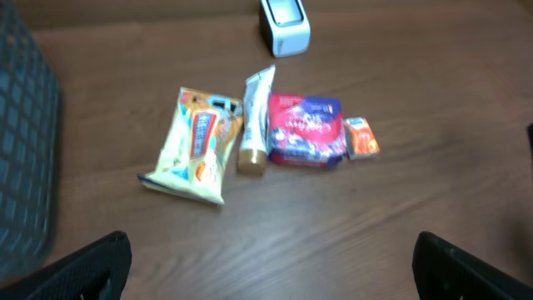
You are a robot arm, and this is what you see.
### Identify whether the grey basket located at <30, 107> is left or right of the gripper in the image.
left

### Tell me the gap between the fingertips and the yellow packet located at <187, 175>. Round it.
~35 centimeters

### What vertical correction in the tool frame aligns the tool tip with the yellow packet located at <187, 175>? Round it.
15 centimeters down

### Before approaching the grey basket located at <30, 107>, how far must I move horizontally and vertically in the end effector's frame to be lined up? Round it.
32 centimeters left, then 3 centimeters down

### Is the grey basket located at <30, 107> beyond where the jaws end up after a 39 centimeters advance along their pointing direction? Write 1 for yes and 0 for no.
0

